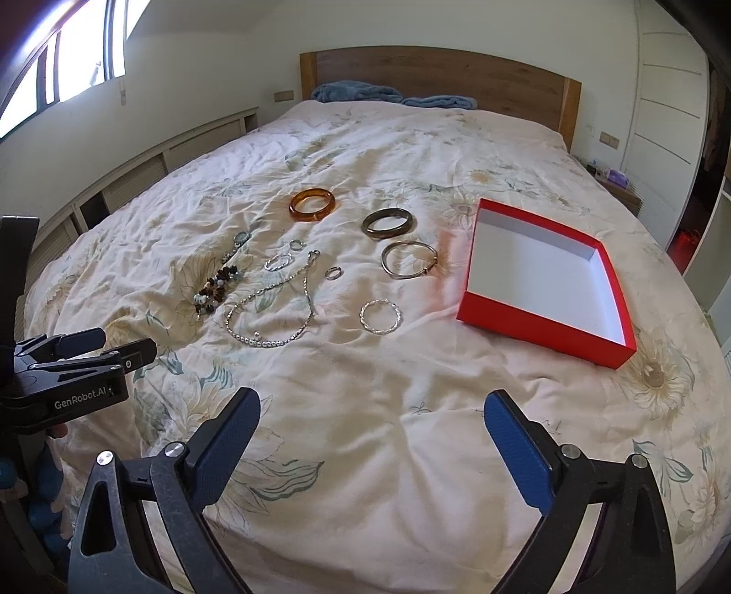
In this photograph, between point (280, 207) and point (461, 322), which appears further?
point (280, 207)

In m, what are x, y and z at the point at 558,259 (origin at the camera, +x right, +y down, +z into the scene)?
(0.262, -0.073, 0.330)

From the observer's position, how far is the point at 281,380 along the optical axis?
20.6 centimetres

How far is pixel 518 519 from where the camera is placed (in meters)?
0.130

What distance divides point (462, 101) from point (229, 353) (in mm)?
1513

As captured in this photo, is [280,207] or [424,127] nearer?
[280,207]

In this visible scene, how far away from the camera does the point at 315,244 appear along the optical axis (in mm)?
359

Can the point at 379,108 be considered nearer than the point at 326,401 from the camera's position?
No

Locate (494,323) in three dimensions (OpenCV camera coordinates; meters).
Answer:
(0.113, 0.011, 0.243)

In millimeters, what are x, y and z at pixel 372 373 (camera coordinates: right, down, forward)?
(0, 50, 228)

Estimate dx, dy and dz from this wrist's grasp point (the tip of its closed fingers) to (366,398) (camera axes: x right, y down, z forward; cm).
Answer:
(-0.6, 3.1, 8.4)

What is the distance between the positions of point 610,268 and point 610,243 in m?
0.154

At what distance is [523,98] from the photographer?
1.174 meters

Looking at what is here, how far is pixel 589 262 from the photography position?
12.98 inches

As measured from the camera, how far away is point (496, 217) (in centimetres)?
36.1

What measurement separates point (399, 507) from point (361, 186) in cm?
49.6

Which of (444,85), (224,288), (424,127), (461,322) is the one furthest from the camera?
(444,85)

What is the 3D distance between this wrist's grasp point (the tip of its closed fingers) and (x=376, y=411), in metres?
0.087

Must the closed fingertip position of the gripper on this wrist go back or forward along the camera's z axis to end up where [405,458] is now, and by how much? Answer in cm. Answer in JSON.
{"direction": "forward", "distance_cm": 4.9}

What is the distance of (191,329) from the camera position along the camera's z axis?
0.871ft

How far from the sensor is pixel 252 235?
1.221 feet

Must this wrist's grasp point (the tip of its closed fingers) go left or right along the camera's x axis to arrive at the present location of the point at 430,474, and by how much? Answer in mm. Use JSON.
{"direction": "right", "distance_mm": 39}

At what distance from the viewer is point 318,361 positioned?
227 millimetres

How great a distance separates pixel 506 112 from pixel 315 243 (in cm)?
172.2

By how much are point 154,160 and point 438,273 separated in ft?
5.603

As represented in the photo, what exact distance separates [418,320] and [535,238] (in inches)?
9.57

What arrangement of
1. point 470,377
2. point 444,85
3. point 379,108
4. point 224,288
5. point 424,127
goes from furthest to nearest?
1. point 444,85
2. point 379,108
3. point 424,127
4. point 224,288
5. point 470,377
